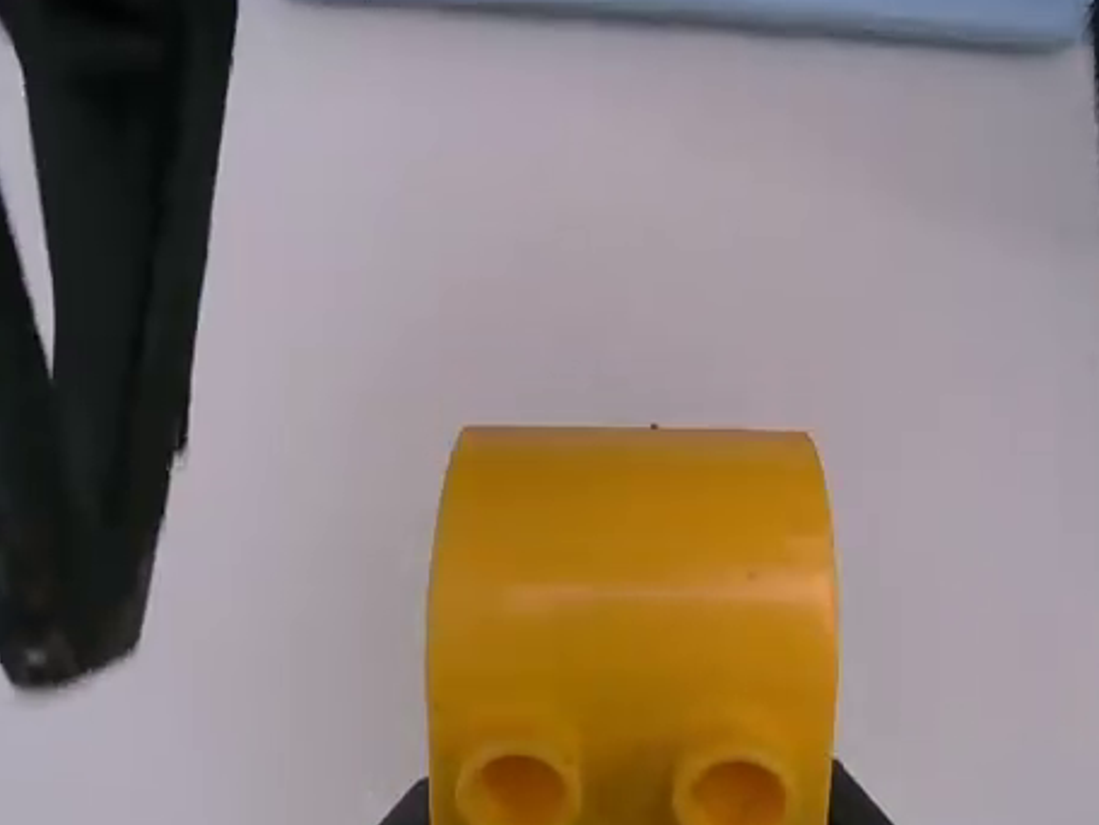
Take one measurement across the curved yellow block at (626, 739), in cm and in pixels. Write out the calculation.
True size ≈ 3.2 cm
Edge pixels: (430, 739), (832, 739)
Size in pixels = 832 - 430 = 402 px
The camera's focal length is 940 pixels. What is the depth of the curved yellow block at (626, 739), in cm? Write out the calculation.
Distance from the camera = focal length × true size / size in pixels = 940 × 3.2 / 402 = 7.5 cm
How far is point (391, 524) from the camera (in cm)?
30.3
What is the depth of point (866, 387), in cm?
33.4
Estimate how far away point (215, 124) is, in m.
0.099
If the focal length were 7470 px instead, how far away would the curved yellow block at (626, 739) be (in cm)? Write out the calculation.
Distance from the camera = focal length × true size / size in pixels = 7470 × 3.2 / 402 = 59.5 cm
